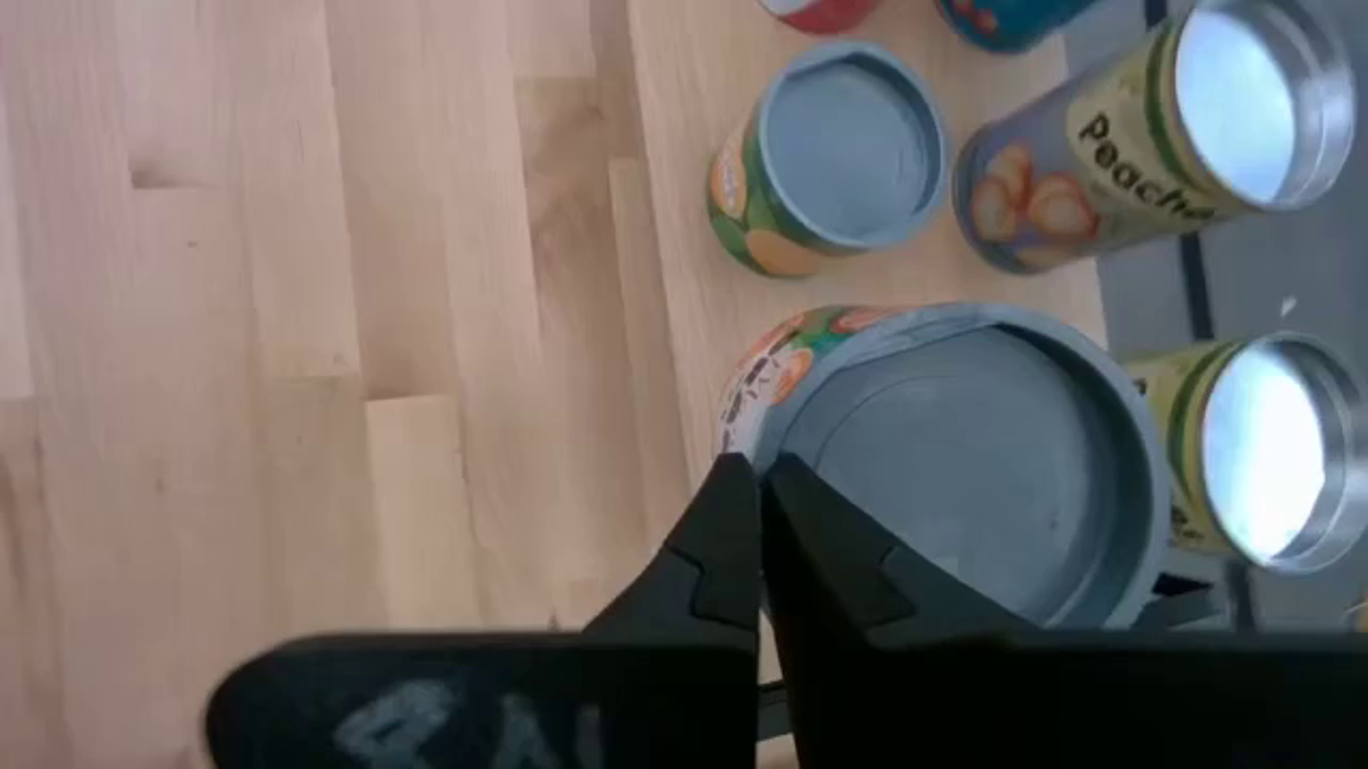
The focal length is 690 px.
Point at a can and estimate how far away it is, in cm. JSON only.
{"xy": [1193, 137], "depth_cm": 19.5}
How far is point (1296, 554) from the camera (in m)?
0.203
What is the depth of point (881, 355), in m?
0.114
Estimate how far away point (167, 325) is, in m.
0.334
